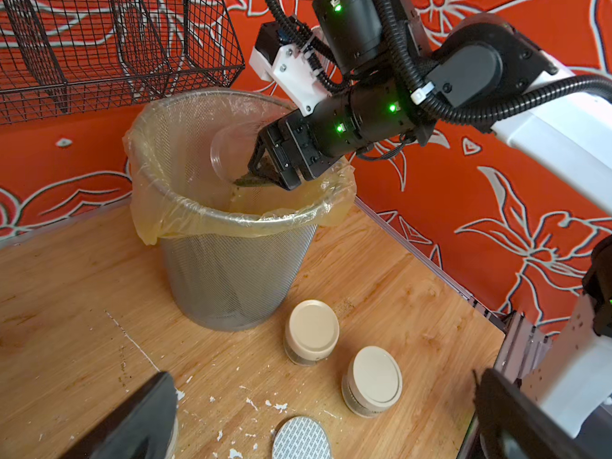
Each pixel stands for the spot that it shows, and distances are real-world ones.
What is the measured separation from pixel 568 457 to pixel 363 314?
56.5 cm

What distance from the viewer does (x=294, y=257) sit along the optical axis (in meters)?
0.44

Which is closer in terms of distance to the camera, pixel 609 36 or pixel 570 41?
pixel 609 36

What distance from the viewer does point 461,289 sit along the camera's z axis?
774mm

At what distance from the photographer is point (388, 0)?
22.2cm

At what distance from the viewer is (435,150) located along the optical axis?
70.3 cm

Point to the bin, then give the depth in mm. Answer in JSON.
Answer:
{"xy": [211, 272], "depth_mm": 409}

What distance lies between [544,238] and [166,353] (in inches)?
28.85

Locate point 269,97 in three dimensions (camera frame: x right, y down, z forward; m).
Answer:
(-0.056, -0.199, 0.485)

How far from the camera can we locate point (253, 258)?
391mm

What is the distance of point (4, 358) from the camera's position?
440 millimetres

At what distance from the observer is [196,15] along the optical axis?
1.680 ft

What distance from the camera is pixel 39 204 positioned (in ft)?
1.82

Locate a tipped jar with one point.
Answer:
(228, 154)

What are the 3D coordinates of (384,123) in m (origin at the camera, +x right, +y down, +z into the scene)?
(0.073, -0.092, 0.275)

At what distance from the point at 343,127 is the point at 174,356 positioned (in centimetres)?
40.7

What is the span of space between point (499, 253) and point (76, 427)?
2.634ft

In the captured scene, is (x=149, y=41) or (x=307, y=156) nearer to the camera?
(x=307, y=156)

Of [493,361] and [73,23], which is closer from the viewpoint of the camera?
[73,23]
